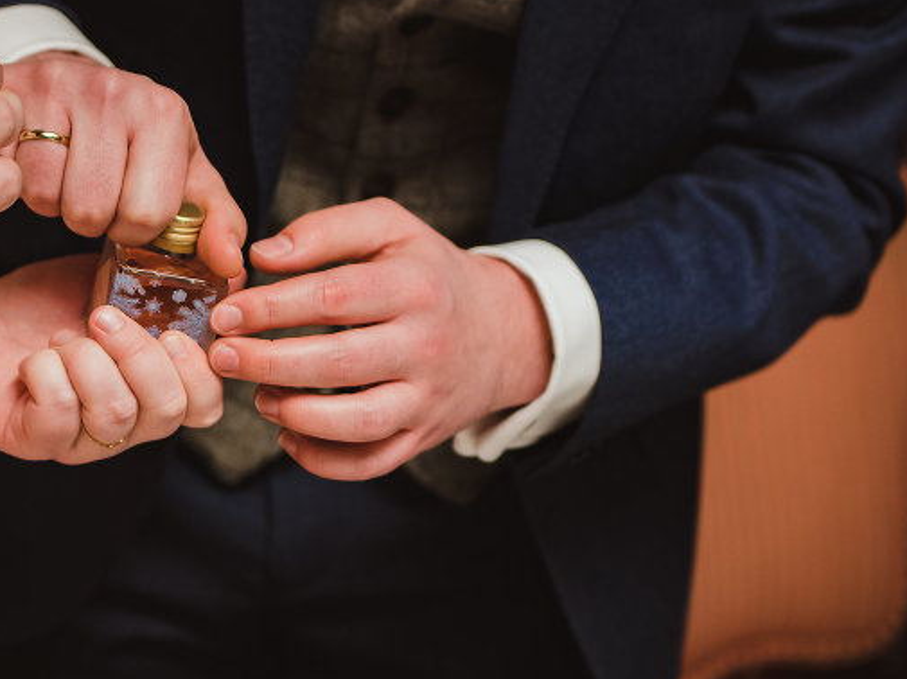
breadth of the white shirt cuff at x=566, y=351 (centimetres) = 8.6
